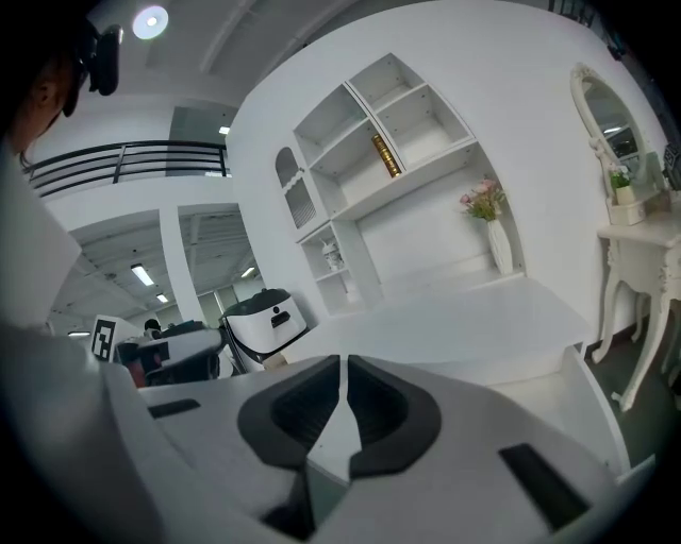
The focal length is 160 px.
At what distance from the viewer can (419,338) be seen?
417 millimetres

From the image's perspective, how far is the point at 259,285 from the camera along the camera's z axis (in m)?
6.356

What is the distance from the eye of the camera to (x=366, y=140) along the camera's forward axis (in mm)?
669

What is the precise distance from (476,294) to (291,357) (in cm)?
78.1

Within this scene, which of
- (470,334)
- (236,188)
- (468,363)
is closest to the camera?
(468,363)

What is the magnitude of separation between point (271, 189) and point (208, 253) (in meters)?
2.783

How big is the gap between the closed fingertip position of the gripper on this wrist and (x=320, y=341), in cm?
61.5

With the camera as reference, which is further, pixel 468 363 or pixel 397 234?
pixel 397 234

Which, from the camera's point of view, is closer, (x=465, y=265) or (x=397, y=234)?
(x=465, y=265)

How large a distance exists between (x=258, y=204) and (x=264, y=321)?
1218mm

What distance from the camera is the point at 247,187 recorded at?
5.107 ft

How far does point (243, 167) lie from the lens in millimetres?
1534

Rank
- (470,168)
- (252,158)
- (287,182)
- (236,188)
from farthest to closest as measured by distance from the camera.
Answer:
(236,188)
(252,158)
(287,182)
(470,168)

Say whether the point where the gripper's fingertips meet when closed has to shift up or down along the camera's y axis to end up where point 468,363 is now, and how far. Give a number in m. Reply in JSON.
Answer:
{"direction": "down", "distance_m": 0.137}

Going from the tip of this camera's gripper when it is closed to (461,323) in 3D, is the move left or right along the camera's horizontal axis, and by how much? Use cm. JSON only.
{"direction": "right", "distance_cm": 34.0}

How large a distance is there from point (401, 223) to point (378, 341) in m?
0.625

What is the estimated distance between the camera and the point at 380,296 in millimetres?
933

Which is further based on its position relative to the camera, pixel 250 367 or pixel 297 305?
pixel 297 305

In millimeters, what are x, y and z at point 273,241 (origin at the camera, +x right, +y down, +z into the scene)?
(-682, -325, 1482)

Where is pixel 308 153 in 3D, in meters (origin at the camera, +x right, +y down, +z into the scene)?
(-0.206, -0.704, 0.789)

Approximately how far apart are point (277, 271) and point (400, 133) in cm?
153.1

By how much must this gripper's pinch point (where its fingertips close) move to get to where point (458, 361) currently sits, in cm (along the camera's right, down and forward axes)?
(25.0, 13.2, 16.8)

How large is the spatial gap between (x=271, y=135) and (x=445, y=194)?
154.9 cm

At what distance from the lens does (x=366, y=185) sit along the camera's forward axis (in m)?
0.857

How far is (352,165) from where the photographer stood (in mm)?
857

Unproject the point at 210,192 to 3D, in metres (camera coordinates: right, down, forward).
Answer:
(-1.681, -1.035, 1.548)

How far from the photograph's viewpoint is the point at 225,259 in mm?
3651
